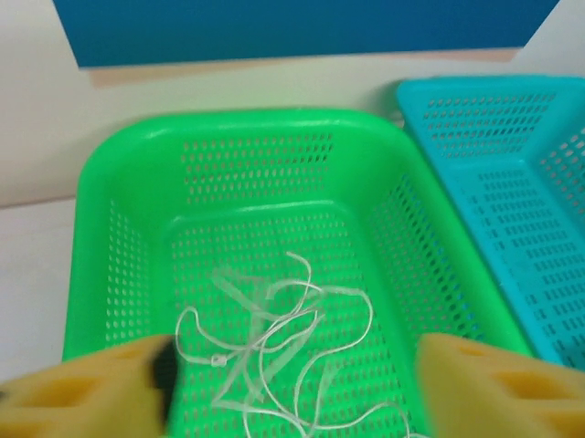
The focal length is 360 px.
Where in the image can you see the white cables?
(274, 333)

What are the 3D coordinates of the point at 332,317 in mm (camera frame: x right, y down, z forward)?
(34, 84, 307)

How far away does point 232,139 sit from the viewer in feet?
0.961

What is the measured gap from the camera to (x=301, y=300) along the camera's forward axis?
0.310 metres

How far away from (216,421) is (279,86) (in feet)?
0.887

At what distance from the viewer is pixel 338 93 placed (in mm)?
343

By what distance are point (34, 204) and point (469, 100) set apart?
17.13 inches

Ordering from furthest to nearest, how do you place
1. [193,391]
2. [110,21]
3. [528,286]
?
[528,286], [193,391], [110,21]

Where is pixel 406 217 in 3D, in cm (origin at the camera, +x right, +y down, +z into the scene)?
(9.5, -0.1, 30.1)

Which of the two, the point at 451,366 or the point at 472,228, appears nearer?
the point at 451,366

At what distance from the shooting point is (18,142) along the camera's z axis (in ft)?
0.927

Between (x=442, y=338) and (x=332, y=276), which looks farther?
(x=332, y=276)

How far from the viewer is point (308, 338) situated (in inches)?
11.55

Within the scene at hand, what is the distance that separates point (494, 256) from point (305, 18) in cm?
22.1

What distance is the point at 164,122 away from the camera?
0.273m

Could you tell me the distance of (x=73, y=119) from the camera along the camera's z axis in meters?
0.280

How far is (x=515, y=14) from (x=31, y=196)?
0.476 metres

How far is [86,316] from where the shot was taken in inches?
7.50
